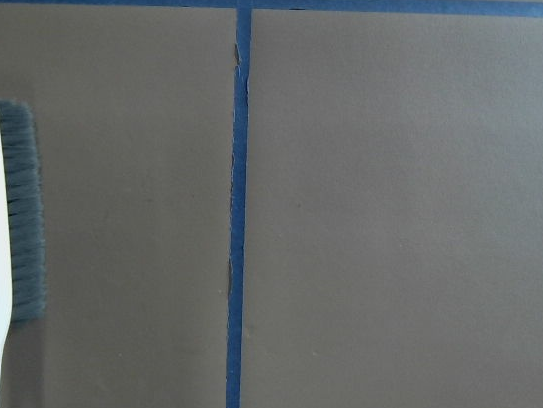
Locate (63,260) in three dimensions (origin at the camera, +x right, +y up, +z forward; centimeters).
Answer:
(-14.6, -4.0, 31.6)

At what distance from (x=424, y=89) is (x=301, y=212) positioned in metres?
0.120

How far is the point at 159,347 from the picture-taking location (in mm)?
318

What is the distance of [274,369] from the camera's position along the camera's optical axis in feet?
1.053

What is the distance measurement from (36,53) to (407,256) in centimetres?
29.3

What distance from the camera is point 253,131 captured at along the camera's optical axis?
318 mm

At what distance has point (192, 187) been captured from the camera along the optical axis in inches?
12.48

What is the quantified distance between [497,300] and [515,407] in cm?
7.8

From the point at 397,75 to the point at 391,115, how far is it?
2.7cm

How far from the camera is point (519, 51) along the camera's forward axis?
0.322 meters

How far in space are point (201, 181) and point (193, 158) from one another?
0.055 ft

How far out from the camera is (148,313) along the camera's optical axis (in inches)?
12.51

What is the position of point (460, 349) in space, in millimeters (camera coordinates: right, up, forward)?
(133, -102, 324)

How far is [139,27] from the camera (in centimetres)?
31.4

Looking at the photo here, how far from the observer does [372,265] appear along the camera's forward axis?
0.322 m

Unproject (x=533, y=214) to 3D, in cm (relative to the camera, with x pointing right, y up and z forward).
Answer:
(18.3, -0.7, 32.4)

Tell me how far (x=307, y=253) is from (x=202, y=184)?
0.087 metres

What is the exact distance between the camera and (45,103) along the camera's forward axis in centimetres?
31.3
